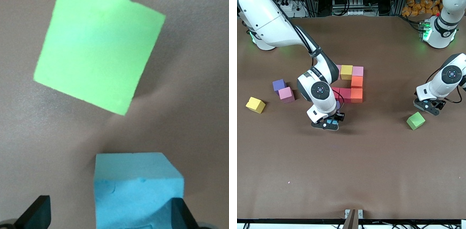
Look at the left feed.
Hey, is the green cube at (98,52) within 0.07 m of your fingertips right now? no
